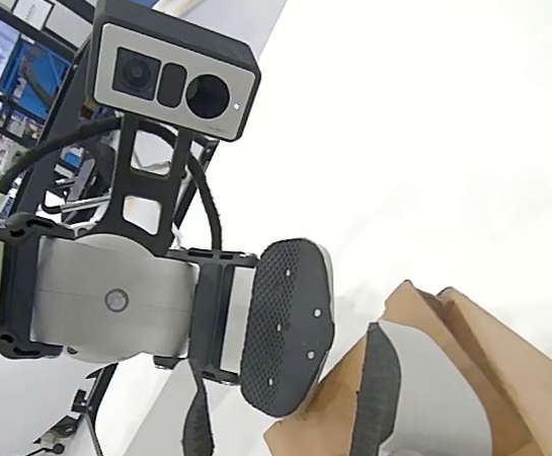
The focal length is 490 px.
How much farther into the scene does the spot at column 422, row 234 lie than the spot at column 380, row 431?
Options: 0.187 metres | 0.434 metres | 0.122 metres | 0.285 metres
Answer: 0.187 metres
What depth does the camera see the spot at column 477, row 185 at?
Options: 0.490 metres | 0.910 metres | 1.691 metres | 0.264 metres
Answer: 0.264 metres
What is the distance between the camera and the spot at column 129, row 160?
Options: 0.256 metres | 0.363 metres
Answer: 0.256 metres
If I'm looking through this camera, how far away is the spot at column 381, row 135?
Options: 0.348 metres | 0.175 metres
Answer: 0.348 metres
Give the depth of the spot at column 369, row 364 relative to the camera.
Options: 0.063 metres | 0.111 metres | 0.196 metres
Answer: 0.111 metres
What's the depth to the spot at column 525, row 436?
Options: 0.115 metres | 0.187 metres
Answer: 0.115 metres
